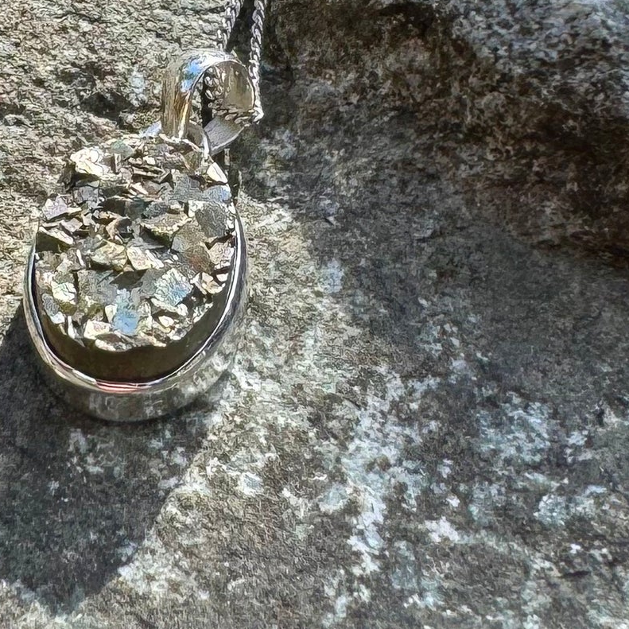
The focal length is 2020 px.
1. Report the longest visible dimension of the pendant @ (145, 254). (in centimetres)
3.8
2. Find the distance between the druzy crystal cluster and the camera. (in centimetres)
20.0
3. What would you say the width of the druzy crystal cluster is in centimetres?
2.0
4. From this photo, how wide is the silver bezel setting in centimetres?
2.1
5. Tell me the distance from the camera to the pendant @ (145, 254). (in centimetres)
19.9
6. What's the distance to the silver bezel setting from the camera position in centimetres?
19.6
